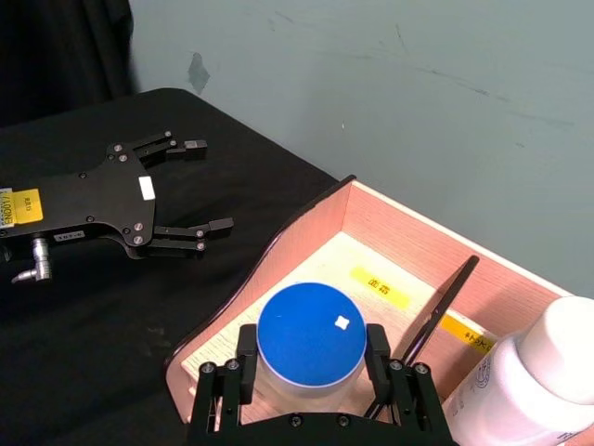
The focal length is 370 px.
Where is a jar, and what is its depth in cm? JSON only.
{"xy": [310, 345], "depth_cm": 15.6}
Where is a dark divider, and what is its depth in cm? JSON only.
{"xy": [436, 310], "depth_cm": 21.2}
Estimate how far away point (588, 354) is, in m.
0.130
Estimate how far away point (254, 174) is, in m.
0.533
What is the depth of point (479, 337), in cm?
21.2
